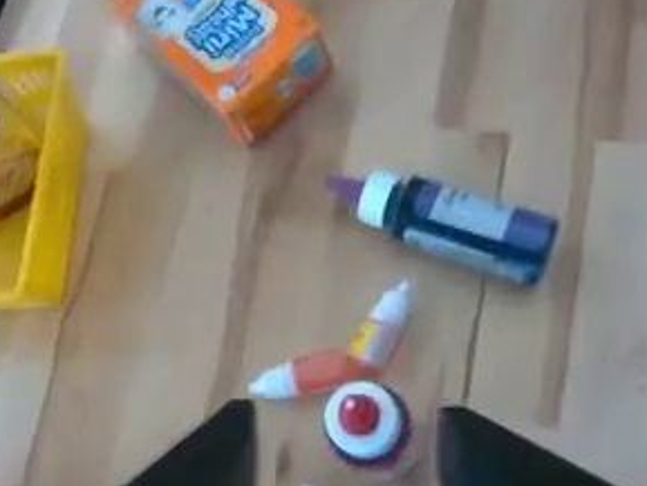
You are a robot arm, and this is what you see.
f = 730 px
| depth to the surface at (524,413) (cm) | 35 |
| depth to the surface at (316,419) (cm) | 36 |
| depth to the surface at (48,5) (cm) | 51 |
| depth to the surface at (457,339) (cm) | 37 |
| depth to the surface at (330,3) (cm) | 46 |
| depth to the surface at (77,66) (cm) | 48 |
